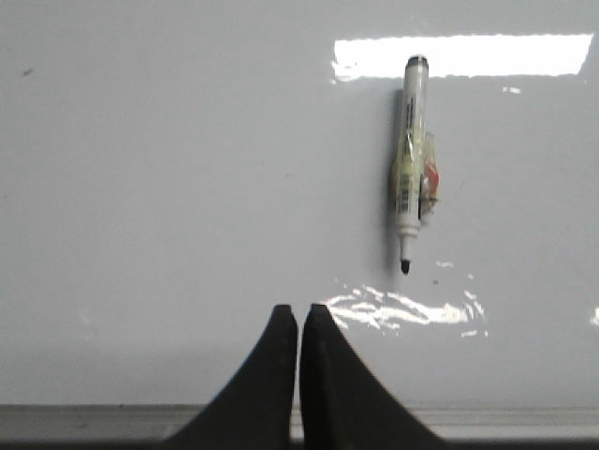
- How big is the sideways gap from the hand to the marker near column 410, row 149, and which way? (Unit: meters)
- 0.069 meters to the right
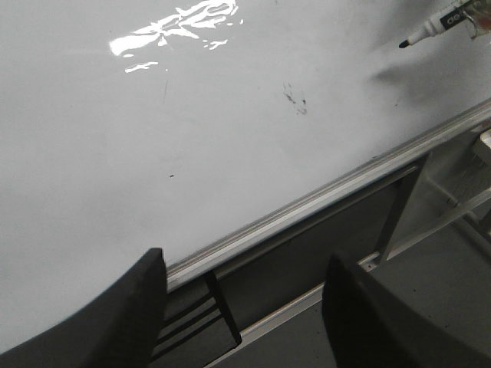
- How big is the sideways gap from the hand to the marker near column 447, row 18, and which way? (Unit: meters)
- 0.138 meters to the right
